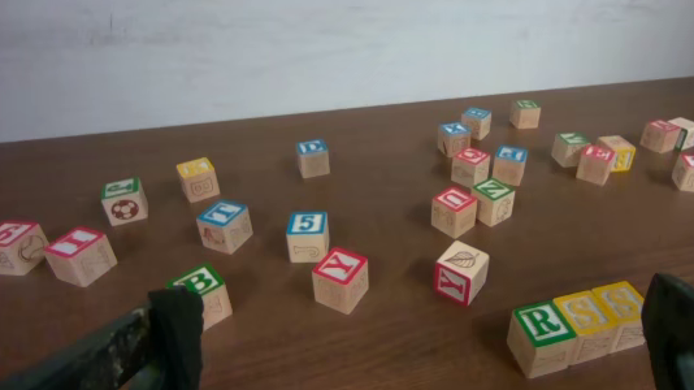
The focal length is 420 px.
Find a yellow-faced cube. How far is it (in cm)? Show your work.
Pixel: (619, 298)
Edge pixels: (614, 284), (632, 346)
Span in pixels = sqrt((632 - 614)^2 + (346 - 284)^2) = 65 px
Physical span ≈ 4.1 cm
Distance from the camera = focal length * physical span / span in pixels = 420 * 4.1 / 65 = 26.5 cm
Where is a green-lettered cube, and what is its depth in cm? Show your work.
Pixel: (541, 333)
Edge pixels: (514, 353), (567, 323)
Span in pixels = sqrt((567 - 514)^2 + (353 - 323)^2) = 61 px
Physical span ≈ 3.9 cm
Distance from the camera = focal length * physical span / span in pixels = 420 * 3.9 / 61 = 26.9 cm
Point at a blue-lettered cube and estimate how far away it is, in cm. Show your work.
Pixel: (225, 229)
Edge pixels: (219, 202), (230, 253)
Span in pixels = sqrt((230 - 219)^2 + (253 - 202)^2) = 52 px
Physical span ≈ 4.5 cm
Distance from the camera = focal length * physical span / span in pixels = 420 * 4.5 / 52 = 36.3 cm
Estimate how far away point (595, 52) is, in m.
0.72
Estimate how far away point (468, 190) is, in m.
0.45
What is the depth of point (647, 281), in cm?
33.9
